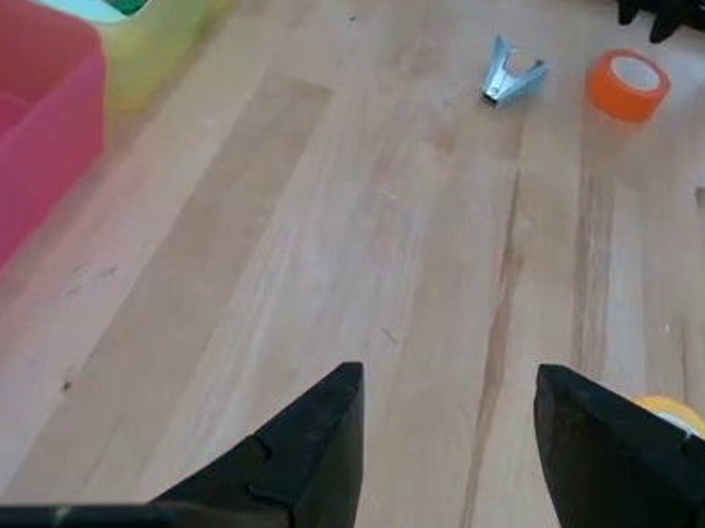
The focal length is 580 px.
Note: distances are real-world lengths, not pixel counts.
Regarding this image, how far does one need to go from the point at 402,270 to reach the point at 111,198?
16.6cm

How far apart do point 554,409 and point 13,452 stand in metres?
0.24

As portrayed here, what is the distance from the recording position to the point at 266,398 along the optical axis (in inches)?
10.87

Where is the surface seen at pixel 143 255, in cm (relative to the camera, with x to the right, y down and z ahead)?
(-10.9, -0.4, 31.1)

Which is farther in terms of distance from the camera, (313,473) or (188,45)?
(188,45)

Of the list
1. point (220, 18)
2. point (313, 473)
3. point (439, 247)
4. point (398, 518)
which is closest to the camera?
point (313, 473)

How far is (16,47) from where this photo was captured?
0.33 m

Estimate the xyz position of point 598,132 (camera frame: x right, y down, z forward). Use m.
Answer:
(0.193, -0.102, 0.442)

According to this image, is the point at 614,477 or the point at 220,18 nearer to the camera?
the point at 614,477

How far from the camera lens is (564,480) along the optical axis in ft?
0.29

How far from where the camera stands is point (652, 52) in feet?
1.74

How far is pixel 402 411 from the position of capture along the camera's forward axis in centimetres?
28.3

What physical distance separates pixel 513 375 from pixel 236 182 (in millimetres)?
194

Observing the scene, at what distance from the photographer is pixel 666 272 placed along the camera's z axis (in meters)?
0.37

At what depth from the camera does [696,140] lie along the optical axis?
461 mm

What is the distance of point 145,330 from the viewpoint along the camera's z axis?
0.941ft

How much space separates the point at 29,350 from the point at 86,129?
0.12 meters

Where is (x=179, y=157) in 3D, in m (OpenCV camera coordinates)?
(-0.103, -0.063, 0.354)

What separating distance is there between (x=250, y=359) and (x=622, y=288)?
0.761 feet

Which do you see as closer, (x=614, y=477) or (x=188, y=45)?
(x=614, y=477)

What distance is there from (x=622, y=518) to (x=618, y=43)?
1.832 feet

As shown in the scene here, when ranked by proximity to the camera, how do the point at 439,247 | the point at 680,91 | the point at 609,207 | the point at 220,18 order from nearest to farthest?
the point at 439,247 < the point at 609,207 < the point at 220,18 < the point at 680,91

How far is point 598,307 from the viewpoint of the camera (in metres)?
0.34
